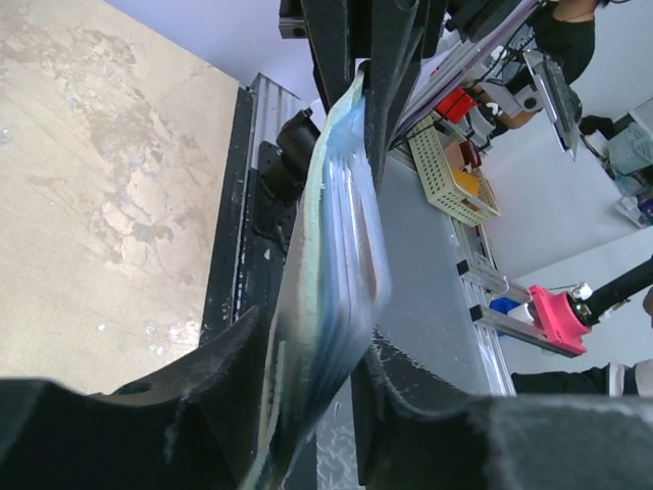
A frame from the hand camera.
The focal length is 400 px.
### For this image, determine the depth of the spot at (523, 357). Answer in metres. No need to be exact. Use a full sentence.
Measured from the camera, the spot at (523, 357) is 0.99m away.

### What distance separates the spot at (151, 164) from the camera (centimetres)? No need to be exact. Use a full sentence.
The camera is separated from the spot at (151, 164) by 52cm.

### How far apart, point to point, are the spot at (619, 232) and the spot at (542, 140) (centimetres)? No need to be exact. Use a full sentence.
Going straight from the spot at (619, 232) to the spot at (542, 140) covers 94cm.

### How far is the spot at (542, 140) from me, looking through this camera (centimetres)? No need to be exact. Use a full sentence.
The estimated depth of the spot at (542, 140) from the camera is 295cm.

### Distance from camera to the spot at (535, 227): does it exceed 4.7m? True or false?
false

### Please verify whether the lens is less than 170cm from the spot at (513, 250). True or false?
false

